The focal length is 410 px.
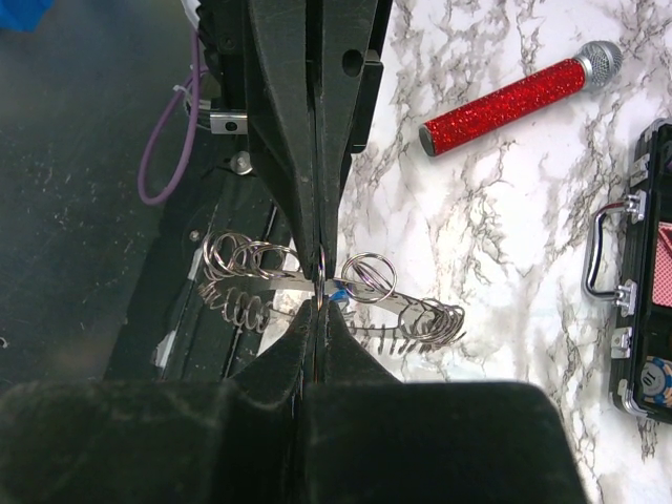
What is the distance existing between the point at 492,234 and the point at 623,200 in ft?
0.425

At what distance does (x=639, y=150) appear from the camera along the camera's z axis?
432mm

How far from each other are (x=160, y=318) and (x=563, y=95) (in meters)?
0.504

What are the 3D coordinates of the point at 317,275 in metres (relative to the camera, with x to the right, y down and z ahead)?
(-0.008, 0.008, 0.164)

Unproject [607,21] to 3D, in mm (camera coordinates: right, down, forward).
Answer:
(331, -286, 502)

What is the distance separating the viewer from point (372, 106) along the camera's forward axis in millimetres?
201

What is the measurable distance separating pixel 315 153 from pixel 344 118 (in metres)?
0.017

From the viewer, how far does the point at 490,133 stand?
47.2cm

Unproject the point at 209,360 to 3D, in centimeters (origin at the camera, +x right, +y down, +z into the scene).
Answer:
(-13.5, 11.1, 42.8)

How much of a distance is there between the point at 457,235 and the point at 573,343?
0.156 meters

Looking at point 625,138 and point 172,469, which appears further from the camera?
point 625,138

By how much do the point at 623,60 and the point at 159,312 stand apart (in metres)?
0.610

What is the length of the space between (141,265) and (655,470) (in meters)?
0.548

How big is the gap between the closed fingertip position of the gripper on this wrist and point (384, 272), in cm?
29.4

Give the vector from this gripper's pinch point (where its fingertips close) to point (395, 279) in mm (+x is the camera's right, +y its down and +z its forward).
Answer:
(64, 7, 274)

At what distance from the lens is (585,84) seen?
0.450 meters

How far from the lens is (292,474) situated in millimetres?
63

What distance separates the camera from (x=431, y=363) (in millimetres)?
409

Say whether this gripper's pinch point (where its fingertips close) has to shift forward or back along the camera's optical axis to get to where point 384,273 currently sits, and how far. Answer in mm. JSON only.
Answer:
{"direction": "forward", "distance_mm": 288}

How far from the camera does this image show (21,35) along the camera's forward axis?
570 mm

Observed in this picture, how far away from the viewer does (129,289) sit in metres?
0.455

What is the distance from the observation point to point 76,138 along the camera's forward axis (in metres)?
0.517

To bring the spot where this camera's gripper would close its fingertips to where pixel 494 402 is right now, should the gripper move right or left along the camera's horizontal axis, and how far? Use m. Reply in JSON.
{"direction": "right", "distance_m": 0.019}

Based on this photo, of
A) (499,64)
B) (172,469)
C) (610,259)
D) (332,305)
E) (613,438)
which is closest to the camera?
(172,469)

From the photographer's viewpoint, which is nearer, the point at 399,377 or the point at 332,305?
the point at 332,305

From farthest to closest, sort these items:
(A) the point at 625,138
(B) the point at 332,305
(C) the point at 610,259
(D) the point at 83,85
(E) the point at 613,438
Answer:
(D) the point at 83,85
(A) the point at 625,138
(C) the point at 610,259
(E) the point at 613,438
(B) the point at 332,305

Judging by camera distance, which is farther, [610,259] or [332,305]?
[610,259]
